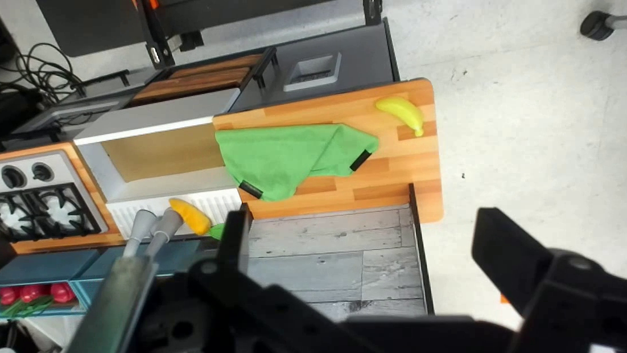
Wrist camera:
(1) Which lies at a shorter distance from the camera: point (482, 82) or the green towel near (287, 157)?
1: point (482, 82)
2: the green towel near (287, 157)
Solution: 2
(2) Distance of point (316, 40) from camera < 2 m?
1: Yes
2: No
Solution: 1
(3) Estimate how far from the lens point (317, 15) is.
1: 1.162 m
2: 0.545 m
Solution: 1
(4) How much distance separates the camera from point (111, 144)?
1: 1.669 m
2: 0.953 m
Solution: 2
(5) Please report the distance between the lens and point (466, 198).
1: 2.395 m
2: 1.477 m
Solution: 2
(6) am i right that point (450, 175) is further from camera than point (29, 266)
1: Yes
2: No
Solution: 1
